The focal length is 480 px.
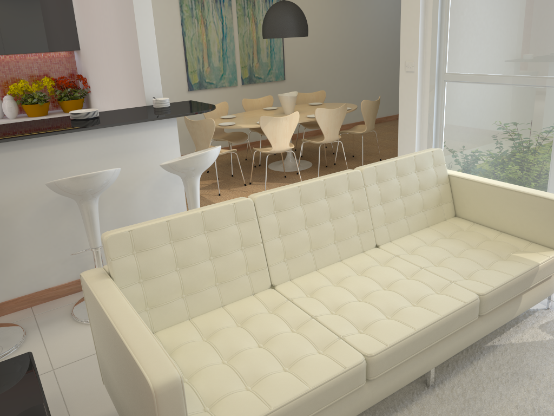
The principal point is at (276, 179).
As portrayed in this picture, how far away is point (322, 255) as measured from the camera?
276 centimetres

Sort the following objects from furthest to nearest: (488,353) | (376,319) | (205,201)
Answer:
(205,201), (488,353), (376,319)

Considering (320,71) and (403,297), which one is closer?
(403,297)

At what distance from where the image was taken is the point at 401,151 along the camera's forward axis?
553cm

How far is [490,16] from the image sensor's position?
4472 millimetres

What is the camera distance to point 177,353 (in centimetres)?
208

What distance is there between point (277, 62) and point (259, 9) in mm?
861

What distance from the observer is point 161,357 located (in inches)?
62.5

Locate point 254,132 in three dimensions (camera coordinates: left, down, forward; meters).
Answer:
(0.37, -0.76, 7.80)

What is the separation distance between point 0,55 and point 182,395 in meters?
5.47

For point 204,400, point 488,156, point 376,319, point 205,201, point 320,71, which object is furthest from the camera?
point 320,71

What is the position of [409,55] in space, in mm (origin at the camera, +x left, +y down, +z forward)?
(-1422, -1333, 5147)

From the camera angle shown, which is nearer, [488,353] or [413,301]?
[413,301]

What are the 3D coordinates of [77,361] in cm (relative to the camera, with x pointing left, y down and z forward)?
(115, 105, 277)

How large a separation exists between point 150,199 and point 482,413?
2621 mm

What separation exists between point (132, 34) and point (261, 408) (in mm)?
3346

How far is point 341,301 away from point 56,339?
6.01 ft

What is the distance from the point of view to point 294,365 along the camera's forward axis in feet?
6.53

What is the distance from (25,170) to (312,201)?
1.93 m

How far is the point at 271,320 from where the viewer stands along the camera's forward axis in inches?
89.8

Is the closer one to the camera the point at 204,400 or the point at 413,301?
the point at 204,400

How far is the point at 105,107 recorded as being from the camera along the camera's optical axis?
5.32 metres

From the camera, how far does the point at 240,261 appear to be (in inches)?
97.7
